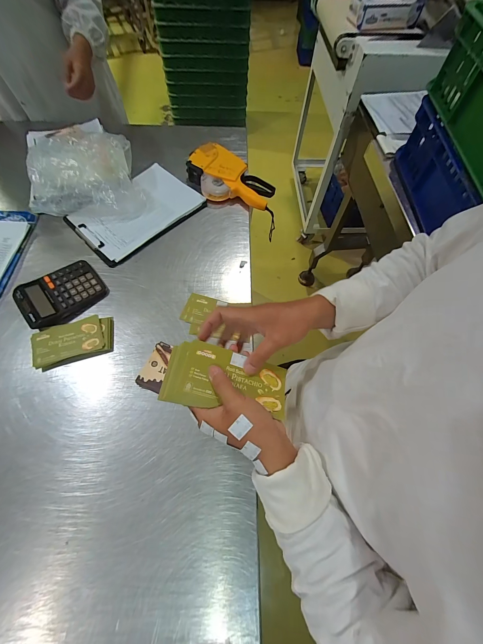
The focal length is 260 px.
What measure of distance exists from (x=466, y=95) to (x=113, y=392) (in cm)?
90.9

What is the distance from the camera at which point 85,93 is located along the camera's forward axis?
703 mm

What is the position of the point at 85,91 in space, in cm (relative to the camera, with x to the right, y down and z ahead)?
(-41.5, -61.3, 69.4)

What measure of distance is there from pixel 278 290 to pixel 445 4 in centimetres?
127.4

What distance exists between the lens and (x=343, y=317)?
0.352m

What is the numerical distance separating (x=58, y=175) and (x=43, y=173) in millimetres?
31

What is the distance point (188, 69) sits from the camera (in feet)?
6.232

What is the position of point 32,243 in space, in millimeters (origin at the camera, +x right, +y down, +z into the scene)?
(-515, -193, 643)

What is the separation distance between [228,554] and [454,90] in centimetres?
96.8

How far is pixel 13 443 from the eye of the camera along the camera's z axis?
461 millimetres

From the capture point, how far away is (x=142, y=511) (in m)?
0.425

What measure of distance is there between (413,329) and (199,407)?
0.231 m

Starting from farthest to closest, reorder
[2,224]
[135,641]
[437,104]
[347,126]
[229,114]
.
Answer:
[229,114] > [347,126] > [2,224] > [437,104] > [135,641]

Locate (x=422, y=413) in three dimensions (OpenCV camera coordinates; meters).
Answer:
(0.136, 0.069, 0.197)

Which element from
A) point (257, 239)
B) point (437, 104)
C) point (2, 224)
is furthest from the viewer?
point (257, 239)

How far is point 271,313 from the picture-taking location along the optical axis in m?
0.334

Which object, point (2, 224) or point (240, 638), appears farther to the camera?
point (2, 224)

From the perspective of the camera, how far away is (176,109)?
6.828 feet

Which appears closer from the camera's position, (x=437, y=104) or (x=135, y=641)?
(x=135, y=641)

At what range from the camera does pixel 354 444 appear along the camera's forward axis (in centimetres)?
27.0

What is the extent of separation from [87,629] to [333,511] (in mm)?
397

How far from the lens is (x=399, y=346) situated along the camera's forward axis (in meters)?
0.237

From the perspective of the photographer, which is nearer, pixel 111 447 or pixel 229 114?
pixel 111 447
